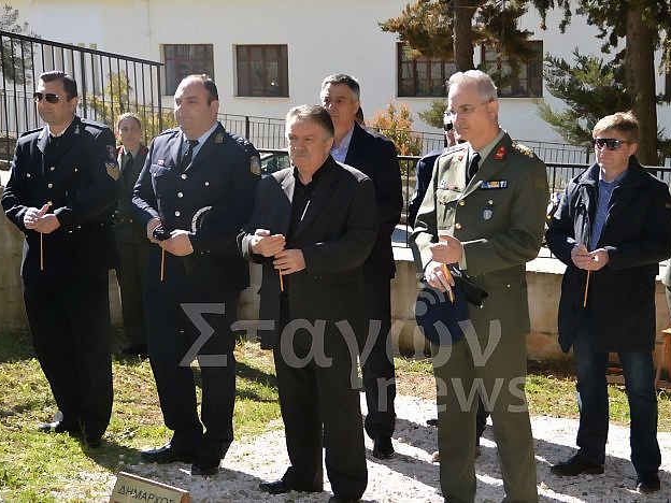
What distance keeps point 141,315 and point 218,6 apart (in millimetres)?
20051

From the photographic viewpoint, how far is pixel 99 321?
5.41 meters

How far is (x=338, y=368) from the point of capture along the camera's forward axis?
14.4ft

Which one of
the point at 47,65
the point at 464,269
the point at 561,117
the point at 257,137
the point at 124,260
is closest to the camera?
the point at 464,269

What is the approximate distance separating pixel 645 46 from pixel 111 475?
9.32 metres

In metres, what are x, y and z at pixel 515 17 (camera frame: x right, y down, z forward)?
(2.70, -3.50, 14.03)

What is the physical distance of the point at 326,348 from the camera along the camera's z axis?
4.35m

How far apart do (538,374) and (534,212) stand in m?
3.71

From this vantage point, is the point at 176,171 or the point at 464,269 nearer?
the point at 464,269

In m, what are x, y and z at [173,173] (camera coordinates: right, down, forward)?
(-0.84, -0.40, 4.88)

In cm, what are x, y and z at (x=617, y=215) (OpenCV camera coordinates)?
(144, -18, 477)

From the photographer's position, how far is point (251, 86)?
26596 millimetres

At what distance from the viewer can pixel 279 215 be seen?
14.5 ft

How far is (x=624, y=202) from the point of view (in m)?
4.76

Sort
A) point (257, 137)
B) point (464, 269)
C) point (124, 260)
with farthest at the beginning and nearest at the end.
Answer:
point (257, 137) → point (124, 260) → point (464, 269)

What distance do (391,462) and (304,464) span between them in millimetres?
812

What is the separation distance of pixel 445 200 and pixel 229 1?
23275mm

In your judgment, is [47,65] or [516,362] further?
[47,65]

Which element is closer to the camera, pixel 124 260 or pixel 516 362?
pixel 516 362

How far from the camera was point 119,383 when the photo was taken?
6861 mm

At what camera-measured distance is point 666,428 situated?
6015 mm

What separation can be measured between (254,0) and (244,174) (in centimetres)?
2222

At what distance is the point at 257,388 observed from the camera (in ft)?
22.8
